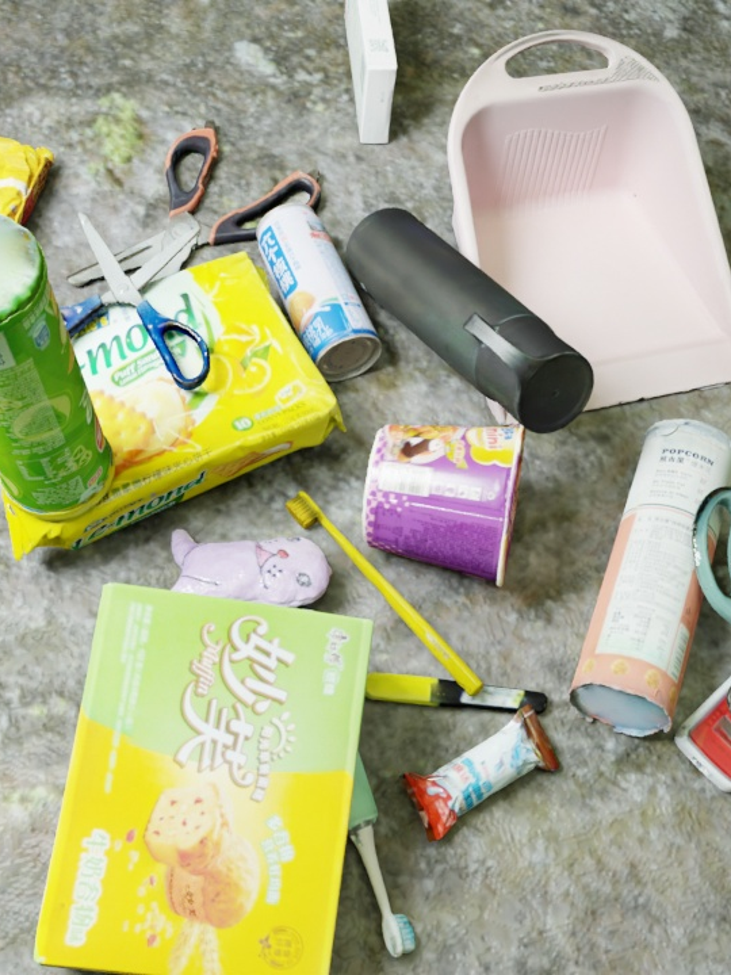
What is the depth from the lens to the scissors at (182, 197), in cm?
97.6
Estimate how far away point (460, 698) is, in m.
0.81
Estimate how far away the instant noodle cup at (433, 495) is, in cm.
83.7
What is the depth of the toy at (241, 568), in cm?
82.1
